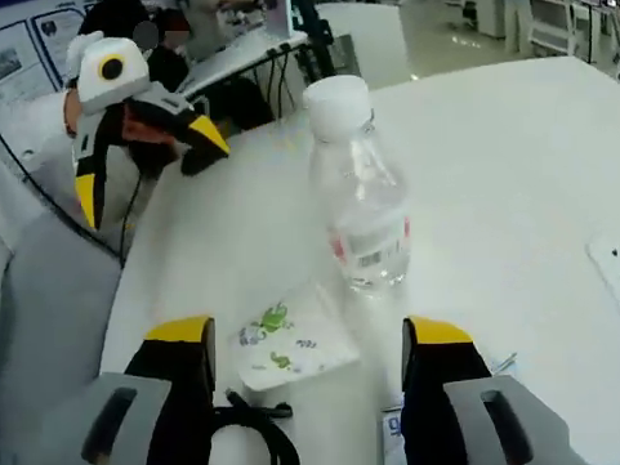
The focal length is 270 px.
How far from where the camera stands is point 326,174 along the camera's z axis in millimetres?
136

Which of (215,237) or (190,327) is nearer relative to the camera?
(190,327)

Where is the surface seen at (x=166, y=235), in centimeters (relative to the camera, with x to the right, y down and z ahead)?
(-21.5, 0.9, 37.3)

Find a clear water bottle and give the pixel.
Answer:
[361, 186]

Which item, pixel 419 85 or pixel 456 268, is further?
pixel 419 85

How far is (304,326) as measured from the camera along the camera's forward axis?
168 mm

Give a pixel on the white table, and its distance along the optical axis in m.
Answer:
(520,156), 0.266 m

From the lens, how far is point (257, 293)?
0.875 ft

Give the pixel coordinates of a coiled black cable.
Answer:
[250, 457]

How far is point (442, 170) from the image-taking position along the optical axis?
0.296 m

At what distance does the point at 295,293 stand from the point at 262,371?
0.061 m

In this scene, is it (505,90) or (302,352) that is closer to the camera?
(302,352)

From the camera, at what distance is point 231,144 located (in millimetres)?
497

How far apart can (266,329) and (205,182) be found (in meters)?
0.333

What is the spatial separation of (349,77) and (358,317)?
0.183 m

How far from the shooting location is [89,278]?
0.305 metres

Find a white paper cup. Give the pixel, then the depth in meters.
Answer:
[294,341], 0.166 meters

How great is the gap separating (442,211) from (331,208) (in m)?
0.174

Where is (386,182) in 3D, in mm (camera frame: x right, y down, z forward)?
(39, -25, 133)

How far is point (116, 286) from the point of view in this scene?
34.1 cm

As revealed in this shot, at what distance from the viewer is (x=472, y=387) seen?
0.188 ft
